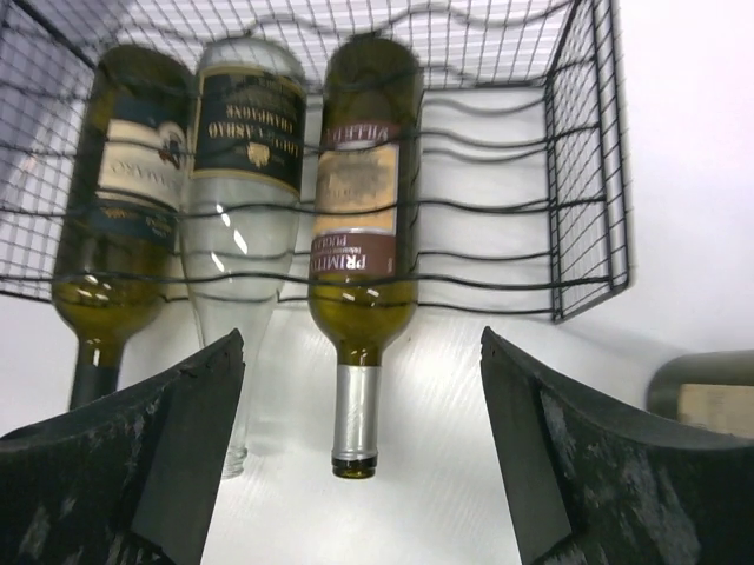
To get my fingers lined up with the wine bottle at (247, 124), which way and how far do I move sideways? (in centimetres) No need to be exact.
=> Left: 8 cm
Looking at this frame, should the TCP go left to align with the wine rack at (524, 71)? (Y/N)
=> N
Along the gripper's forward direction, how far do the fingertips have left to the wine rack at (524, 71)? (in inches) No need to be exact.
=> 12 in
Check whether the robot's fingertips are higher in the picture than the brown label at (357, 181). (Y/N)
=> N
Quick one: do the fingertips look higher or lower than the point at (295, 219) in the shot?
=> Lower
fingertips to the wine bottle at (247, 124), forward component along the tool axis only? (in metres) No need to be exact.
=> 0.20 m
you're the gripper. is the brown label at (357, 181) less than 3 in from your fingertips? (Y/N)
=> N
